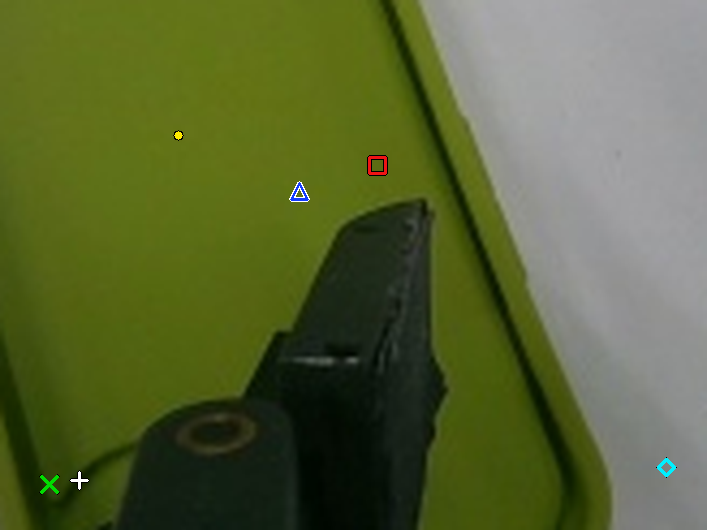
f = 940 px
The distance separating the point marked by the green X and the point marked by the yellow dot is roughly 5 cm.
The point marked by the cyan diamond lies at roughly 14 cm from the camera.
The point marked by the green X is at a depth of 14 cm.
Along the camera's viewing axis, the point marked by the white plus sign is 14 cm out.
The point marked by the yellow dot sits 15 cm from the camera.
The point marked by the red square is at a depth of 15 cm.
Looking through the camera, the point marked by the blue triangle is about 15 cm away.
